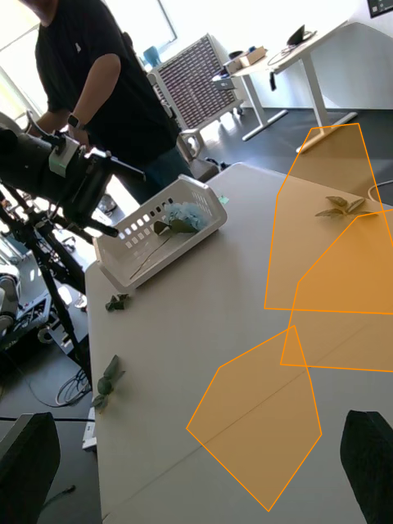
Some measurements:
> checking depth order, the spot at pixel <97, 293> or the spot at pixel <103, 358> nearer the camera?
The spot at pixel <103, 358>.
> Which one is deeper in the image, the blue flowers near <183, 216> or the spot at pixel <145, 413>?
The blue flowers near <183, 216>.
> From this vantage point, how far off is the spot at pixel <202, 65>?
Approximately 4.236 m.
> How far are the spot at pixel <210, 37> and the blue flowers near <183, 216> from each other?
Approximately 4.187 m.
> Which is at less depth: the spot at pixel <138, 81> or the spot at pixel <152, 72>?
The spot at pixel <138, 81>.
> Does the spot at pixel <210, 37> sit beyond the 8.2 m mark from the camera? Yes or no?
No.
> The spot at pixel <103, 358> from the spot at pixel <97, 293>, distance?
Approximately 0.310 m.
